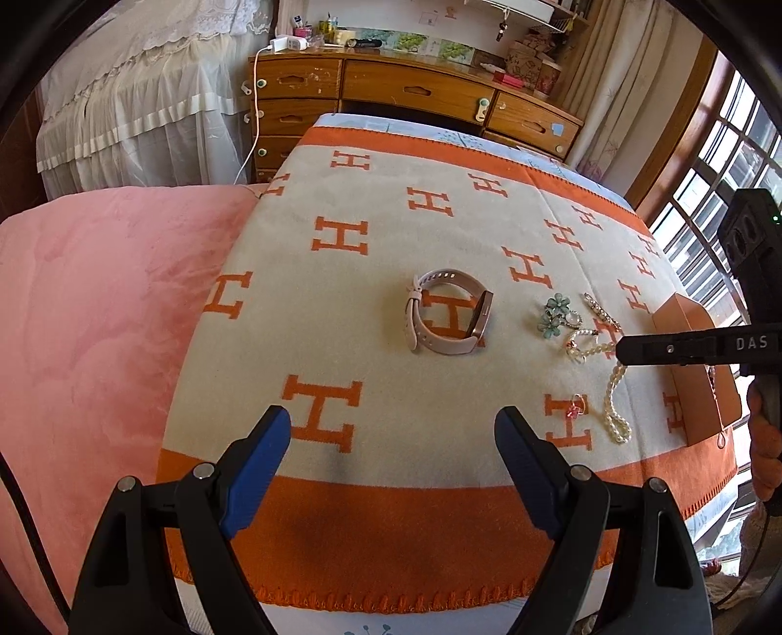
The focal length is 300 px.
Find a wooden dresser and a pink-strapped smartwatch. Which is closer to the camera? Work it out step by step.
Wooden dresser: at (299, 87), depth ≈ 71.7 cm
Pink-strapped smartwatch: at (416, 333), depth ≈ 19.4 cm
Depths: 19.4 < 71.7
Closer to the camera: pink-strapped smartwatch
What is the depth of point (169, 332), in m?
0.306
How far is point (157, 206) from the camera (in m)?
0.420
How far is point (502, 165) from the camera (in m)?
0.381
